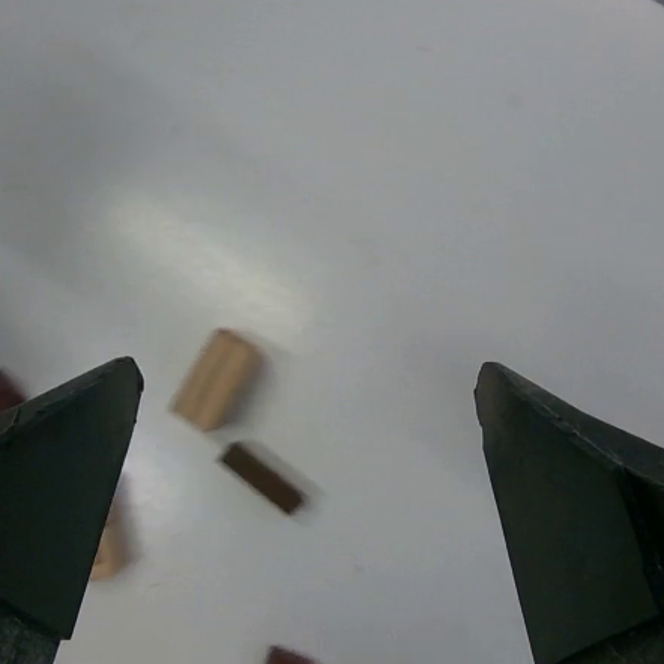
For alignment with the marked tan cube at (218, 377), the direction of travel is left.
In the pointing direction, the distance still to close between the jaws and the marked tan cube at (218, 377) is 13 cm.
